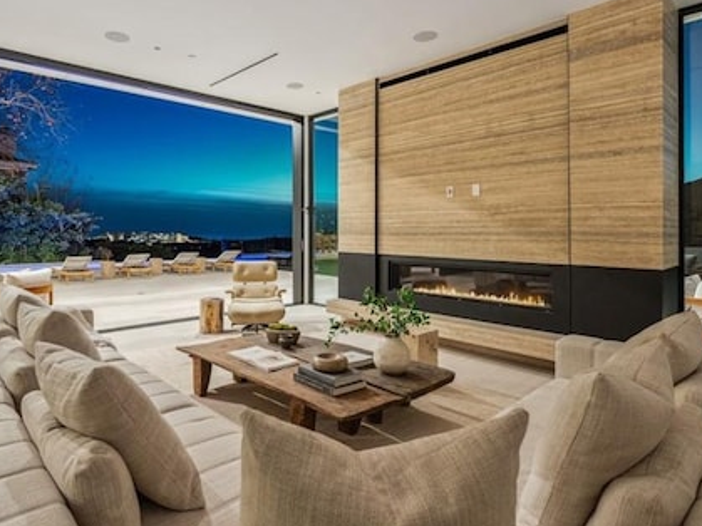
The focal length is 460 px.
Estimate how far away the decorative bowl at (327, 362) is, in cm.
270.3
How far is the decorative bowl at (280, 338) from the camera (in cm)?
341.0
